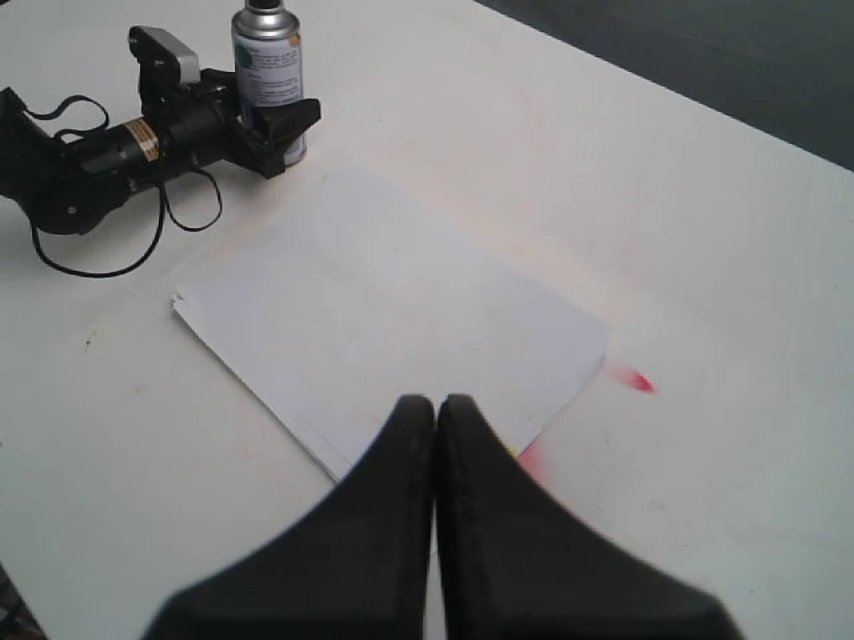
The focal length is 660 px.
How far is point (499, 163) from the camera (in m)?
0.647
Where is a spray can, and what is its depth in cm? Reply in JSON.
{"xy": [264, 30], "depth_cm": 53.7}
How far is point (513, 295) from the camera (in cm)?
55.6
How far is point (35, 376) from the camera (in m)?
0.563
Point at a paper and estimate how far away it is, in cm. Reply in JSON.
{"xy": [366, 303], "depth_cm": 56.7}
